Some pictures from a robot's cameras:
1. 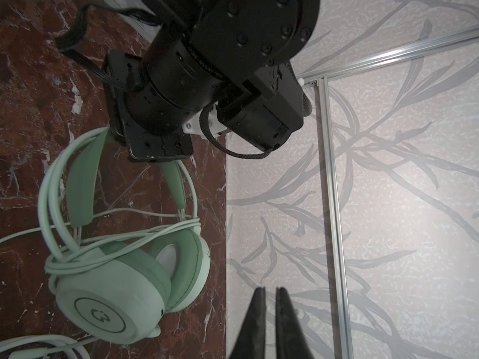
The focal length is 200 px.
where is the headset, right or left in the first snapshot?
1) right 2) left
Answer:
2
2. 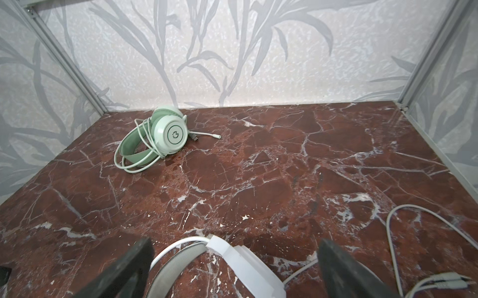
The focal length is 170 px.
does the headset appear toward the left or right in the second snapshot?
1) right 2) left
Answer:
2
